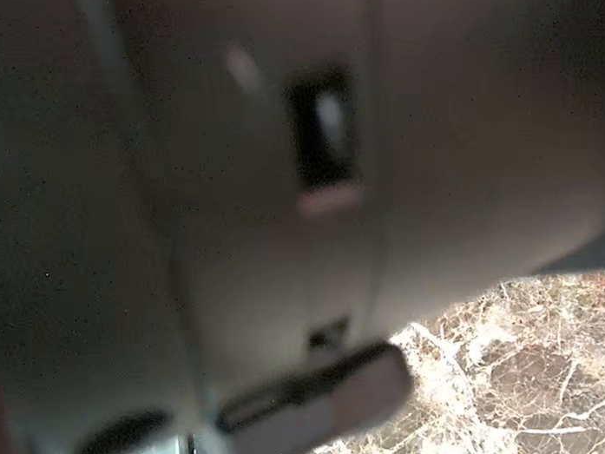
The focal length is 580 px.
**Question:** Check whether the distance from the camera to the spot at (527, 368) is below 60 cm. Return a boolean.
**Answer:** true

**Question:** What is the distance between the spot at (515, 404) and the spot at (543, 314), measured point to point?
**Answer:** 86 mm

